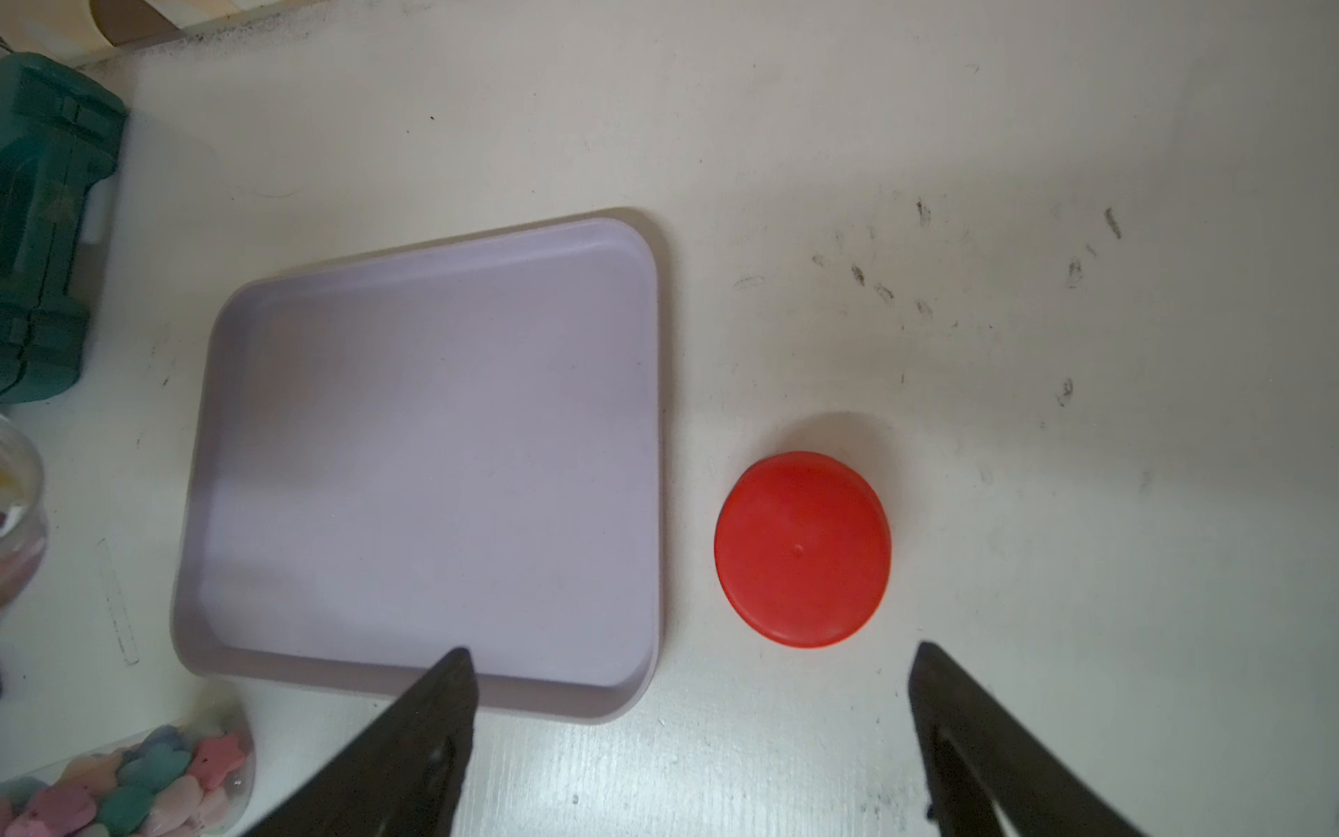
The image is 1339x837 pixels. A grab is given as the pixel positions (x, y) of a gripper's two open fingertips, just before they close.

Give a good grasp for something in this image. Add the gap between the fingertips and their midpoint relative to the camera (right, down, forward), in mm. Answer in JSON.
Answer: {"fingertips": [[702, 508], [911, 583]], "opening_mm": 88, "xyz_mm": [50, 52, 197]}

